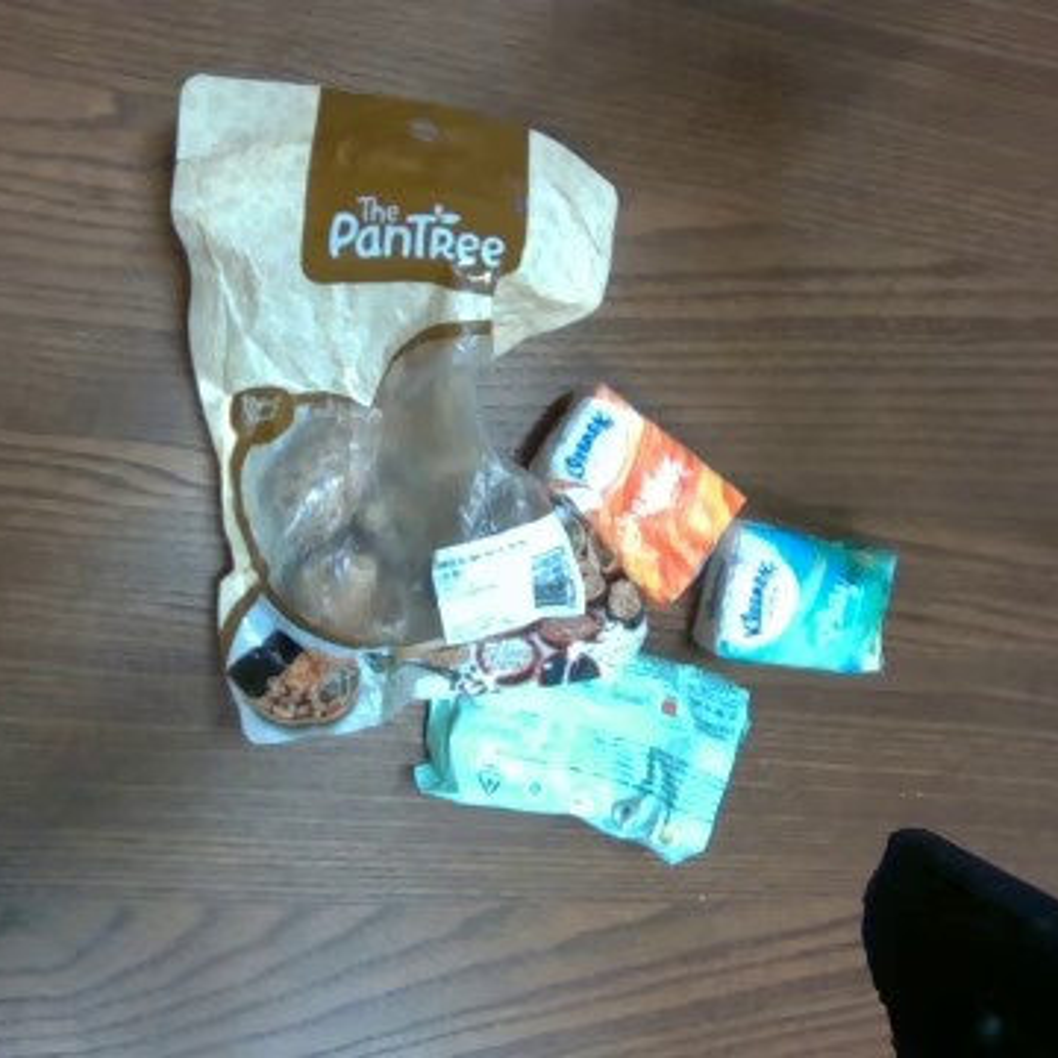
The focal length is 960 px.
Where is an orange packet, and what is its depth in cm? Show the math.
Location: (624, 471)
Edges: (555, 432), (708, 556)
Size in the image = sqrt((708 - 555)^2 + (556 - 432)^2) = 197 px
Physical size ≈ 7.6 cm
Distance from the camera = focal length * physical size / size in the image = 960 * 7.6 / 197 = 37.0 cm
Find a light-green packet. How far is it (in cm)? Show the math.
Location: (603, 750)
Edges: (450, 699), (727, 777)
Size in the image = sqrt((727 - 450)^2 + (777 - 699)^2) = 288 px
Physical size ≈ 10.5 cm
Distance from the camera = focal length * physical size / size in the image = 960 * 10.5 / 288 = 35.0 cm
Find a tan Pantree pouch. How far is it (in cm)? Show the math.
Location: (395, 224)
Edges: (382, 98), (448, 691)
Size in the image = sqrt((448 - 382)^2 + (691 - 98)^2) = 597 px
Physical size ≈ 19.3 cm
Distance from the camera = focal length * physical size / size in the image = 960 * 19.3 / 597 = 31.0 cm
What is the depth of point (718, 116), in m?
0.392
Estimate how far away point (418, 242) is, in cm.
28.6
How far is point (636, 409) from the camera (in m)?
0.351
